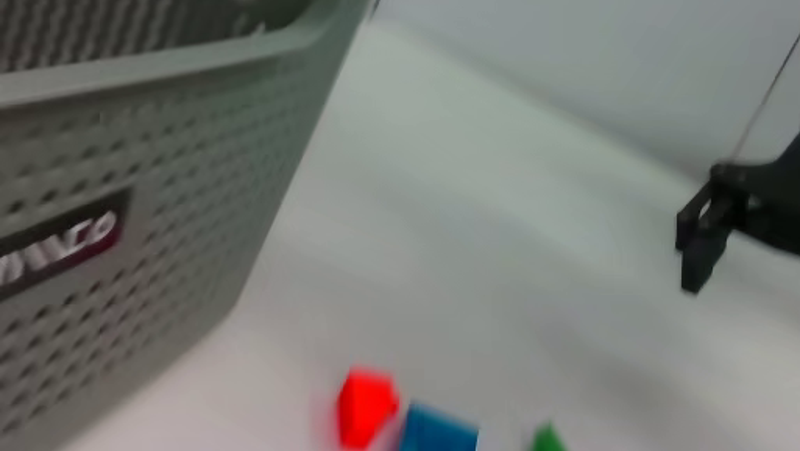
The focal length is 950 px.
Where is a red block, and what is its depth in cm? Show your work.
Pixel: (368, 400)
Opposite edges: (338, 406), (393, 414)
Size in pixels = sqrt((393 - 338)^2 + (414 - 406)^2) = 56 px
Real size: about 2.4 cm
Distance from the camera = focal length * real size / size in pixels = 950 * 2.4 / 56 = 40.7 cm
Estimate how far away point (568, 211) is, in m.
0.71
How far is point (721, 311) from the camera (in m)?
0.65
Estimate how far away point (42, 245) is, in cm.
24.5
